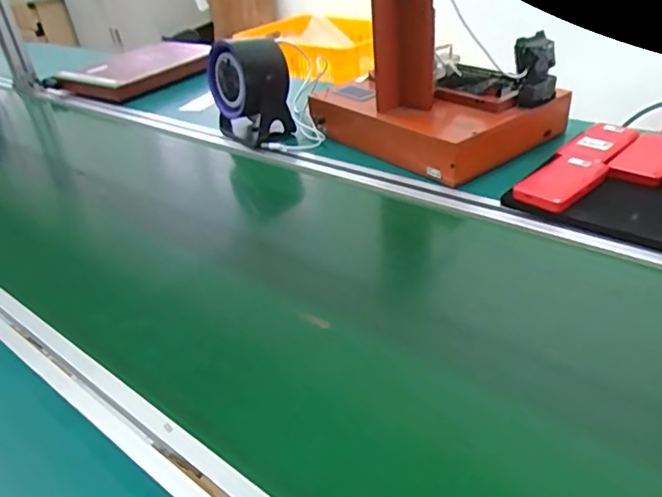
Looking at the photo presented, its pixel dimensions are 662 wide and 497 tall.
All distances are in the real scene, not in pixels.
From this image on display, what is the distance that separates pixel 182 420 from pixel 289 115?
533 millimetres

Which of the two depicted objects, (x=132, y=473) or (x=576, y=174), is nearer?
(x=132, y=473)

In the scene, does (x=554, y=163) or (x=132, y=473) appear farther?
(x=554, y=163)

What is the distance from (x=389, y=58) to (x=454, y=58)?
0.14 meters

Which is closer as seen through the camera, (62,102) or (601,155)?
(601,155)

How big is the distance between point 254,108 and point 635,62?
5.080 ft

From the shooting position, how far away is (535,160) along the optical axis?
78.3cm

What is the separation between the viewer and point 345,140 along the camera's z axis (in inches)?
36.14

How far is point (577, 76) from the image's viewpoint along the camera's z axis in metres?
1.83

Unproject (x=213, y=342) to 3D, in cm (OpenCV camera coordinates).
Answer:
(-12.7, 10.2, 58.8)

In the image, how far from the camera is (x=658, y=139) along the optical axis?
0.73 m

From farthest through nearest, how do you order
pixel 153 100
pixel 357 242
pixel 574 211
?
pixel 153 100, pixel 357 242, pixel 574 211

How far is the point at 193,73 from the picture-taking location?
4.612 ft

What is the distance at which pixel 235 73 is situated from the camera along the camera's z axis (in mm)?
885

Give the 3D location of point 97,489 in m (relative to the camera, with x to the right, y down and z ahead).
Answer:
(-0.168, 0.173, 0.389)

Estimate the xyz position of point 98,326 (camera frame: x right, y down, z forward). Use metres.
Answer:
(-0.242, 0.081, 0.564)

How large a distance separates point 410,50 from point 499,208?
0.27m

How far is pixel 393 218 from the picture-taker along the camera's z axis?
93.0 centimetres

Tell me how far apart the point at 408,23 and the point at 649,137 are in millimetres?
367

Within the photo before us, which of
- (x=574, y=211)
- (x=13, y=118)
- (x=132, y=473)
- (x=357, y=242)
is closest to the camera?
(x=132, y=473)

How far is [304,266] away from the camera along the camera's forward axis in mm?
980

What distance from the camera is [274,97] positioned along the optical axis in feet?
2.92

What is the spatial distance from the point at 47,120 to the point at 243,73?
0.82m
